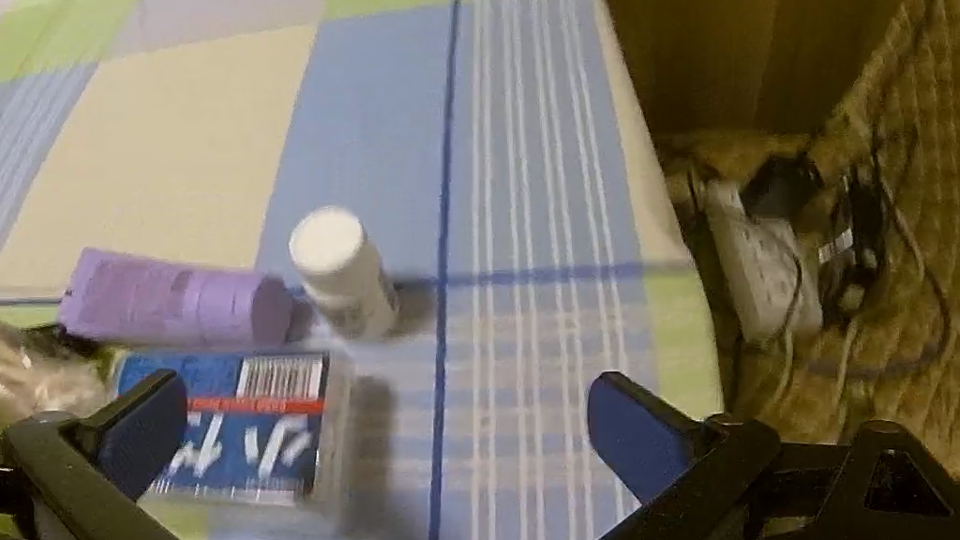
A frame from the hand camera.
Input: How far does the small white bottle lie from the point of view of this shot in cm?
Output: Approx. 21.6 cm
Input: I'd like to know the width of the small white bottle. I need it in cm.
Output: Approx. 2.6 cm
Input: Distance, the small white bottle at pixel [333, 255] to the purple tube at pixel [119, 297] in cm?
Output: Approx. 10.1 cm
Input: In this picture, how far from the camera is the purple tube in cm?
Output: Approx. 26.0 cm
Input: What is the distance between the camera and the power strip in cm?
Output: Approx. 53.2 cm
